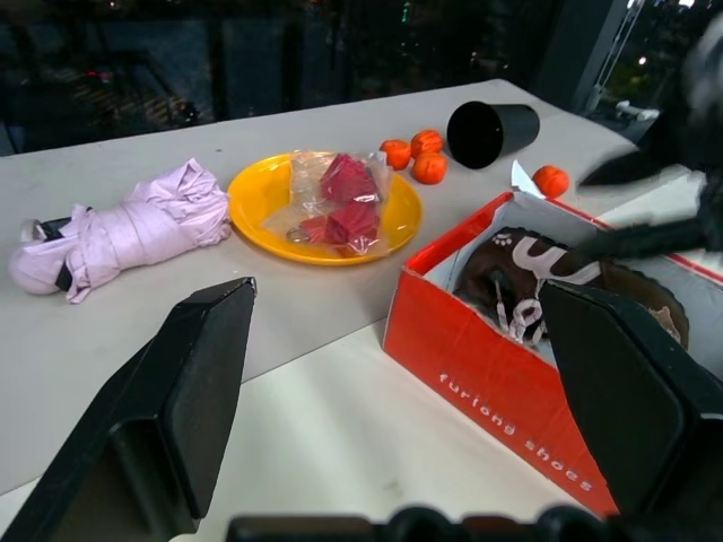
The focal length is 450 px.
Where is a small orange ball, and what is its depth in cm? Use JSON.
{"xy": [550, 180], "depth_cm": 53.5}
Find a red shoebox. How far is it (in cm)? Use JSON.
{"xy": [503, 383], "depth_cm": 25.6}
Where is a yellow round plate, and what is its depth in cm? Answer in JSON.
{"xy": [260, 189], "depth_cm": 45.9}
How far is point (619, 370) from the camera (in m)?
0.073
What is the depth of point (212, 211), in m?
0.379
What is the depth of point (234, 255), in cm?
39.9
